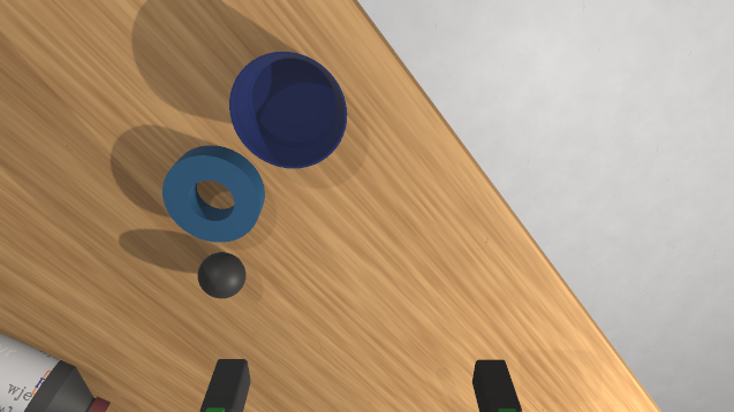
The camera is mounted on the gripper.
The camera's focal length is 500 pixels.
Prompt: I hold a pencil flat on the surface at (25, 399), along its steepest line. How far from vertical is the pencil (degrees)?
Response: 52°

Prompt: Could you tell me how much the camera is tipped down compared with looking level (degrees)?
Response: 63°

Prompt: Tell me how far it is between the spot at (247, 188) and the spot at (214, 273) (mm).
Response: 71 millimeters

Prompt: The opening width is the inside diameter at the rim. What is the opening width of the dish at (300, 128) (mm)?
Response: 69 millimeters

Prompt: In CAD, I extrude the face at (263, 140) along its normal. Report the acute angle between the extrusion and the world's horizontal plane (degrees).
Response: 16°

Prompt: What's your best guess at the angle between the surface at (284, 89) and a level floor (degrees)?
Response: 0°

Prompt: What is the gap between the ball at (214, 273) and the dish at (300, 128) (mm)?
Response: 93 millimeters

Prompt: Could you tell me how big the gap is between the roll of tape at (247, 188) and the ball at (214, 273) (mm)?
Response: 13 millimeters

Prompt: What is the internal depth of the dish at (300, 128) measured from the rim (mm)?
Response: 25 millimeters

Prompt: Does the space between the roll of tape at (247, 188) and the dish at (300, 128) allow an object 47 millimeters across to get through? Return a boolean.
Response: false

